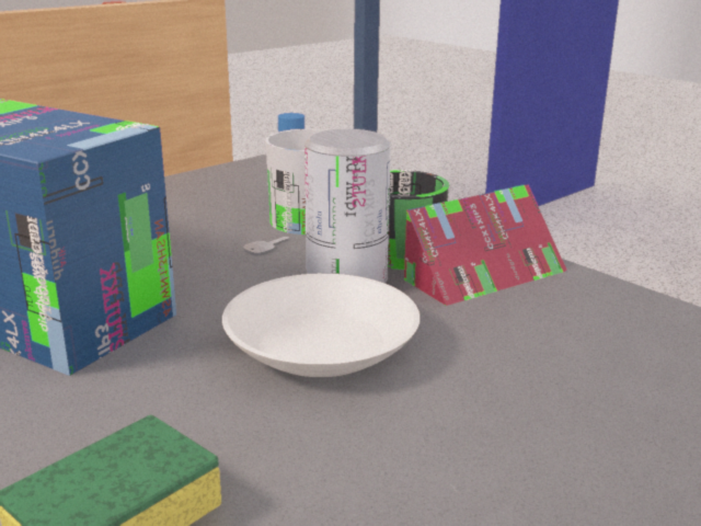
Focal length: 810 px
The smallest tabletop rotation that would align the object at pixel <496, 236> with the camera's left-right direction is 32 degrees.
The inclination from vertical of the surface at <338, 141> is 90 degrees.
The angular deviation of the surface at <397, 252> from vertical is 9 degrees.
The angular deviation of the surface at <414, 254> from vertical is 0 degrees.
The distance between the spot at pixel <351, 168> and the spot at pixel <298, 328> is 12 centimetres.
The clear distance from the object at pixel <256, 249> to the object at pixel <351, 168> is 6 centimetres.
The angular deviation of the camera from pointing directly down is 67 degrees.
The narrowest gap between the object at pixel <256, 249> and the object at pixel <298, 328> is 11 centimetres.
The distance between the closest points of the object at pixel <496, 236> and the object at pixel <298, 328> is 5 centimetres.
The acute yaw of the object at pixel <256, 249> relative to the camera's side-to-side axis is 46 degrees.
